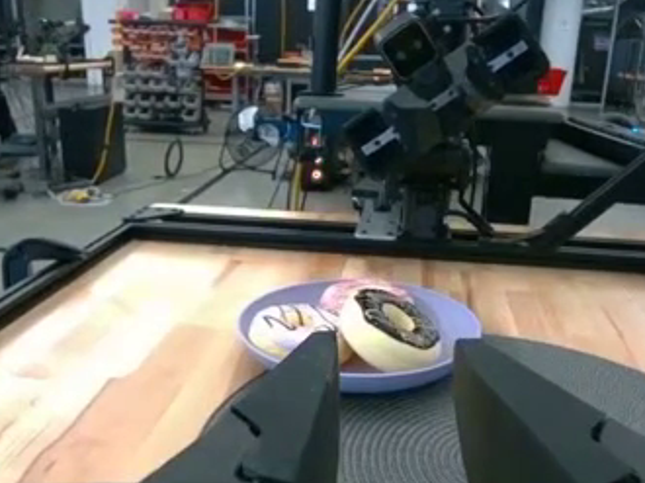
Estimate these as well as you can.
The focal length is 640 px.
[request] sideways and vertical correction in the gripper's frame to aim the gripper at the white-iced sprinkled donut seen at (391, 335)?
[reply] Right by 2 centimeters, down by 15 centimeters.
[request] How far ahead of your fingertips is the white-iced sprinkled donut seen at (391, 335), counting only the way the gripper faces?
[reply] 31 centimeters.
